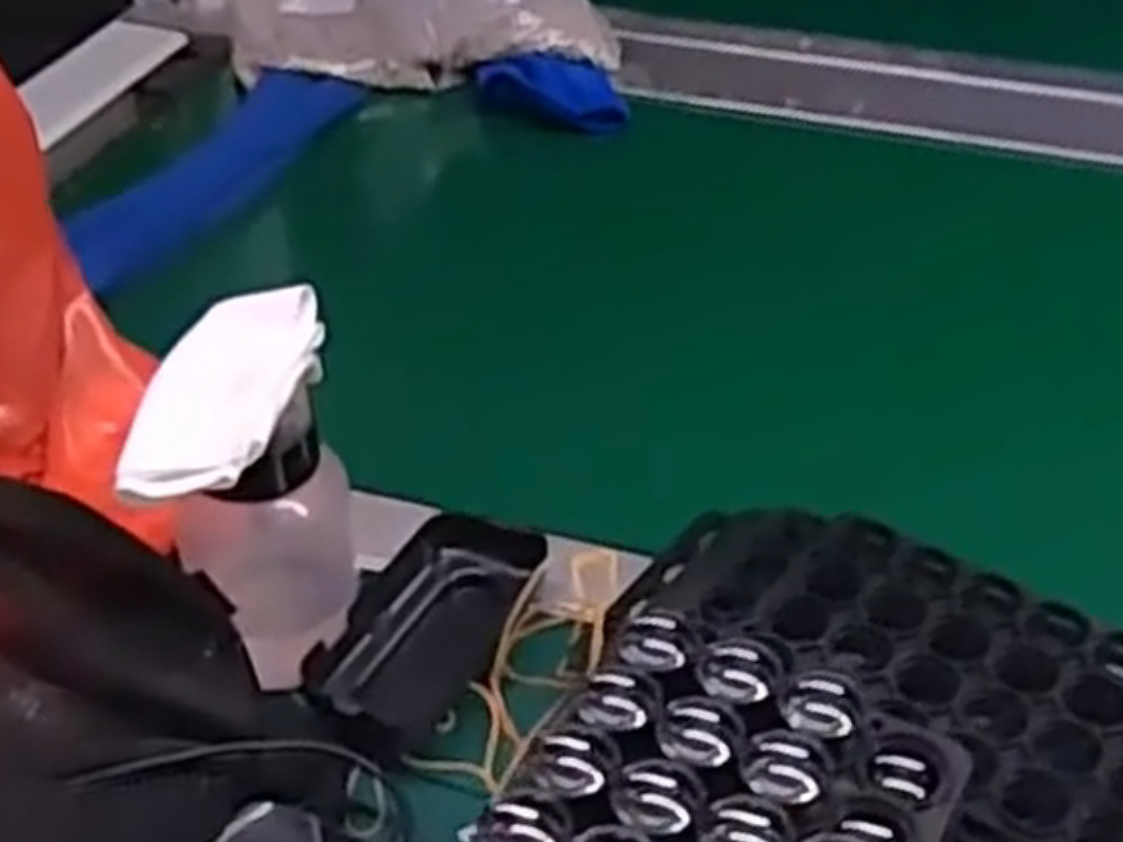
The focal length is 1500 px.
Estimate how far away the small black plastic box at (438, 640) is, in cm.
55.8
